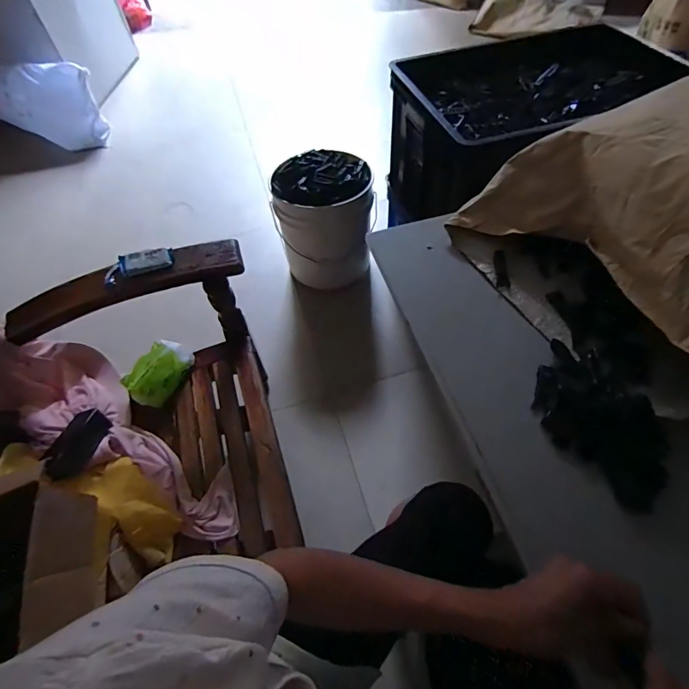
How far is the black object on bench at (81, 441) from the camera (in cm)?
69.9
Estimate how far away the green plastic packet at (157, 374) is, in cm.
77.8
